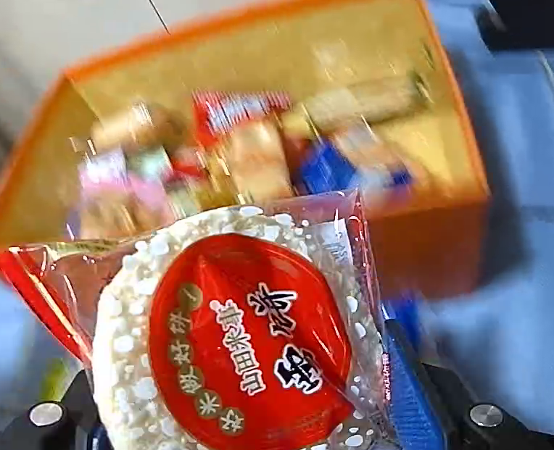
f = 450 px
Which of these two is further from the camera: the round rice cake @ 237,364, the orange box @ 433,235?
a. the orange box b. the round rice cake
-> a
the depth at the surface at 10,342?
a. 12.1 centimeters b. 20.8 centimeters c. 62.3 centimeters d. 36.0 centimeters
-> d
In terms of distance to the camera, which is greater: the surface at 539,178 or the surface at 370,420?
a. the surface at 370,420 b. the surface at 539,178
-> b
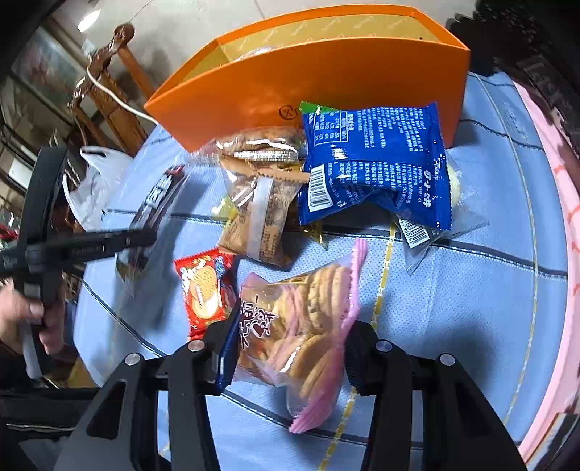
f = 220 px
Which of these two is further from the camera: the blue packet @ 373,163, the pink-edged biscuit bag @ 305,319?
a. the pink-edged biscuit bag b. the blue packet
-> b
the depth at the small red cracker packet @ 205,290?
a. 18.3 centimeters b. 9.0 centimeters
-> a
In terms of distance to the camera, which is greater: the orange box @ 254,98 or the surface at 320,59?
a. the surface at 320,59 b. the orange box @ 254,98
-> b
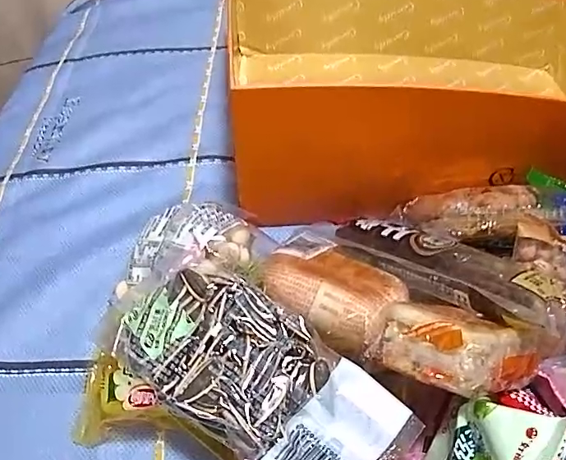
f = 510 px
Which of these two is further from the camera: the surface at 311,289, the blue tablecloth @ 80,251?
a. the blue tablecloth @ 80,251 b. the surface at 311,289
-> a
the depth at the orange box @ 441,153?
a. 15.5 centimeters b. 28.4 centimeters c. 8.4 centimeters
-> b
In terms of distance to the camera, which is greater: the sunflower seed bag @ 219,358 or the surface at 452,184?
a. the surface at 452,184 b. the sunflower seed bag @ 219,358
-> a
